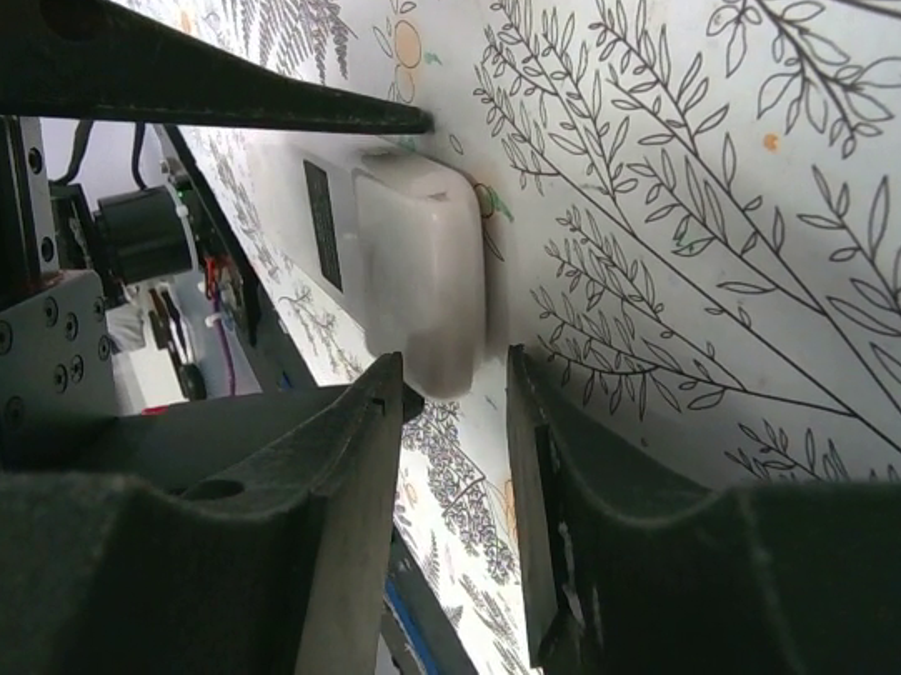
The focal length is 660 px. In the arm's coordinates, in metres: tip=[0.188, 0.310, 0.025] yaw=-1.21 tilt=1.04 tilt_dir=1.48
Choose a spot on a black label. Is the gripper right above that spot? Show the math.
Black label: at (315, 175)
Where the gripper would land: (455, 366)
Error right in the image ≈ -0.063 m
Error up in the image ≈ 0.028 m
Image right, in the arm's axes = (cos(yaw), sin(yaw)) = (cos(-1.21), sin(-1.21)) = (0.353, -0.936)
Image up, in the arm's axes = (-sin(yaw), cos(yaw)) = (0.936, 0.353)
Move = error right × image right + error up × image up = -0.063 × (0.353, -0.936) + 0.028 × (0.936, 0.353) = (0.004, 0.069) m
Goal = tip + move = (0.188, 0.310) + (0.004, 0.069) = (0.192, 0.379) m
Length of the move = √(0.004² + 0.069²) = 0.069 m
Lined up (within 0.02 m)? 0.069 ≥ 0.02, so no
